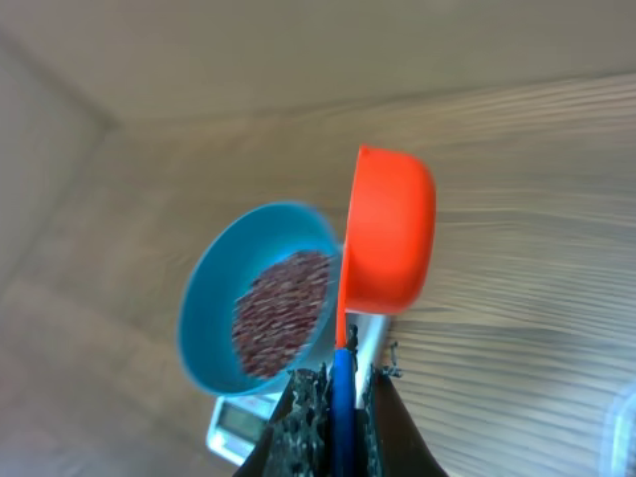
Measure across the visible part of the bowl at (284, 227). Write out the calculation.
Actual size ≈ 16.6 cm
Edge pixels: (251, 393), (266, 204)
Size in pixels = √((266 − 251)² + (393 − 204)²) = 190 px
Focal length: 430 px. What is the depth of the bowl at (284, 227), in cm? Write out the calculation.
Depth = focal length × actual size ÷ size in pixels = 430 × 16.6 ÷ 190 = 37.6 cm
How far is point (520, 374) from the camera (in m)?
0.322
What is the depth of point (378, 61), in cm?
49.9
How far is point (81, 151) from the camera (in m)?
0.953
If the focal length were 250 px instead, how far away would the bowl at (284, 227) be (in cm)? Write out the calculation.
Depth = focal length × actual size ÷ size in pixels = 250 × 16.6 ÷ 190 = 21.8 cm
